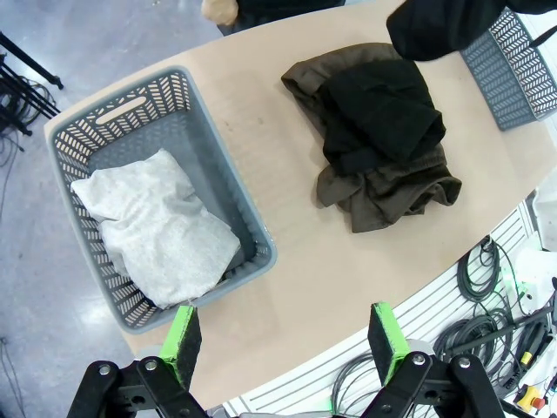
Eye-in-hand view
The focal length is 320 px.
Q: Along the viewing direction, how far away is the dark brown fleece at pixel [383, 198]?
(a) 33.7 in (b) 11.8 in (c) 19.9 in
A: c
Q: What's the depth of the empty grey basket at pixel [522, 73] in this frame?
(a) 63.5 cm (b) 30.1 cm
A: a
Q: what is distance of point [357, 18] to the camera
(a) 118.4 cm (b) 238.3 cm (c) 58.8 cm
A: c
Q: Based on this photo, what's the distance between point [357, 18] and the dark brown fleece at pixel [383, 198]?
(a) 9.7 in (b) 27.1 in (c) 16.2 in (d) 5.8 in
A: c
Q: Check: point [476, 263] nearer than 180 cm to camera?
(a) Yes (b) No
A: a
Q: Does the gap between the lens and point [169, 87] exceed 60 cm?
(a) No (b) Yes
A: a
